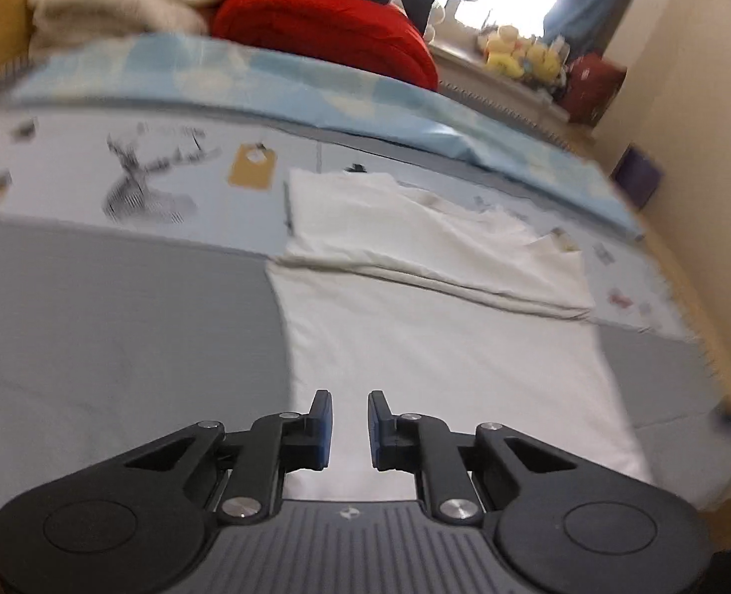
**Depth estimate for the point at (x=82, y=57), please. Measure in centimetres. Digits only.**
53.2

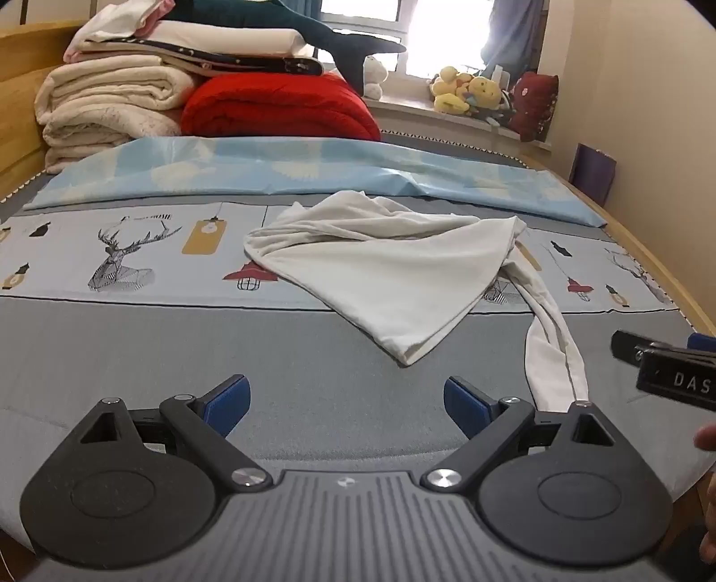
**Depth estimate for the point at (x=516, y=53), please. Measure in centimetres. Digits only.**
139.7

